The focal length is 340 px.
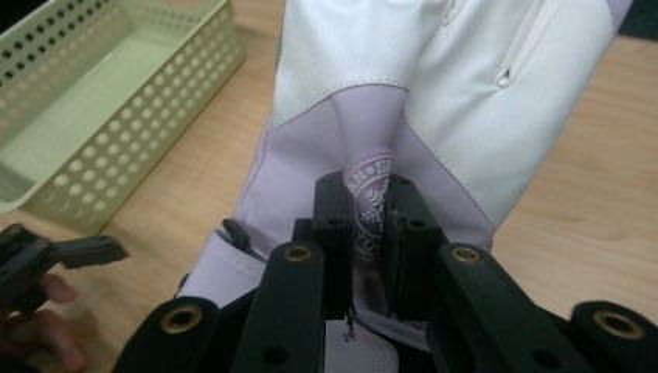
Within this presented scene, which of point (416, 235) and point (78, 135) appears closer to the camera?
point (416, 235)

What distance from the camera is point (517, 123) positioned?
0.110 metres

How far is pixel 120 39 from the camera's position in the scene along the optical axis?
1.519 ft

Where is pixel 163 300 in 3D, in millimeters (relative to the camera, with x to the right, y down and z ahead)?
(-137, 95, 280)

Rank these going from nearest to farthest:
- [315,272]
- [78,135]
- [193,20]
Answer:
[315,272] < [78,135] < [193,20]

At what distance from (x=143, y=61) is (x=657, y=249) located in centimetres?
57.1

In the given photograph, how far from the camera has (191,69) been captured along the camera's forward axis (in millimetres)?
345

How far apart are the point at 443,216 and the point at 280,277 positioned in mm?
72

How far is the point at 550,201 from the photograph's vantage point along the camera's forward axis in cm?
28.8

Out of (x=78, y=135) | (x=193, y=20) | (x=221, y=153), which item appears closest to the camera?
(x=221, y=153)

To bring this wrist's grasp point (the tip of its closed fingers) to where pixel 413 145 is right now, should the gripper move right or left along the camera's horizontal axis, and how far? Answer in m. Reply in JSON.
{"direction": "right", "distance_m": 0.020}

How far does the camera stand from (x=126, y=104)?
0.289 metres

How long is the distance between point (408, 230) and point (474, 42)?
70 mm

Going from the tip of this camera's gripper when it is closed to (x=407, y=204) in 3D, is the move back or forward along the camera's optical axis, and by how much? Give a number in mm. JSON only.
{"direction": "back", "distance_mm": 28}

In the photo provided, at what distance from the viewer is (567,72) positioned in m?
0.107

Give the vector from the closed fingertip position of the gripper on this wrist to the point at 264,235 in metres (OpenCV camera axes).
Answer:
(-0.032, 0.011, 0.010)

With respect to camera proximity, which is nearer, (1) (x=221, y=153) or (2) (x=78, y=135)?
(1) (x=221, y=153)

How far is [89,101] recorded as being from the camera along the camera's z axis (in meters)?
0.412

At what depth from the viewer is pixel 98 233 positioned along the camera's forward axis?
31.7 cm

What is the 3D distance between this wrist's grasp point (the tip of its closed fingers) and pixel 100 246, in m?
0.199

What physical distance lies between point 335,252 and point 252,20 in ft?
1.534

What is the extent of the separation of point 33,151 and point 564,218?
1.785 feet

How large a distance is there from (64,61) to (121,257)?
323mm

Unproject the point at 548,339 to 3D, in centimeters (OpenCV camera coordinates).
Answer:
(3.1, 2.2, 4.8)

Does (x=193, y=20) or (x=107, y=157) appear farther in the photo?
(x=193, y=20)

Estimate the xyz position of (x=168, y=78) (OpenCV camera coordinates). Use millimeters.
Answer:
(-153, -103, 322)

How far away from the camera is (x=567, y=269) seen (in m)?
0.259
